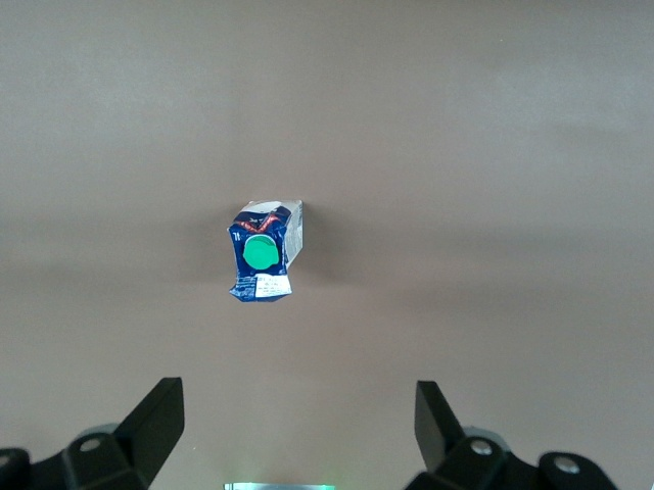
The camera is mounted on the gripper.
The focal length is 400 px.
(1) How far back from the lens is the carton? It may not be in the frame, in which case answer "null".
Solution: 38.1 cm
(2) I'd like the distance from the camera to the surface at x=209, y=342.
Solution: 61.6 cm
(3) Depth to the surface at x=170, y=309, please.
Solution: 60.1 cm
